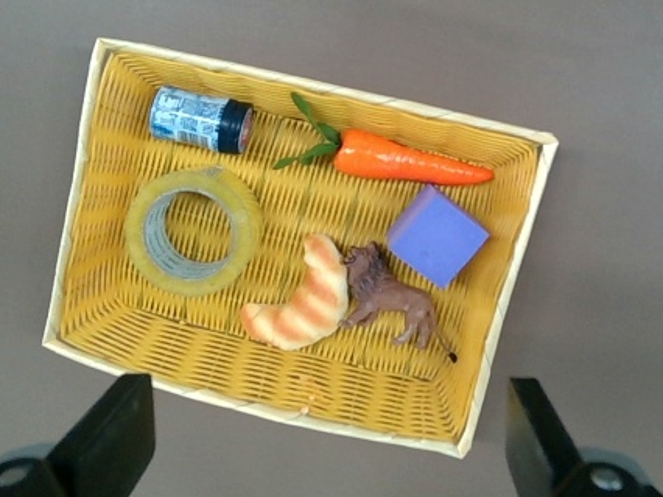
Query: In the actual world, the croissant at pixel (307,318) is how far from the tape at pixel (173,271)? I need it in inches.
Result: 4.9 inches
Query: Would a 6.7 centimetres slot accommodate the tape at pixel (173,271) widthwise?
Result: no
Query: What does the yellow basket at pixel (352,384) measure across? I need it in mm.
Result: 381 millimetres
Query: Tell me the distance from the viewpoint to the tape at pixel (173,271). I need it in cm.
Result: 53.2 centimetres
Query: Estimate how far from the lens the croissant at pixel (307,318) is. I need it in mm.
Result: 539 millimetres
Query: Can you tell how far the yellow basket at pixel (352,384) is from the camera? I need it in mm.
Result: 559 millimetres
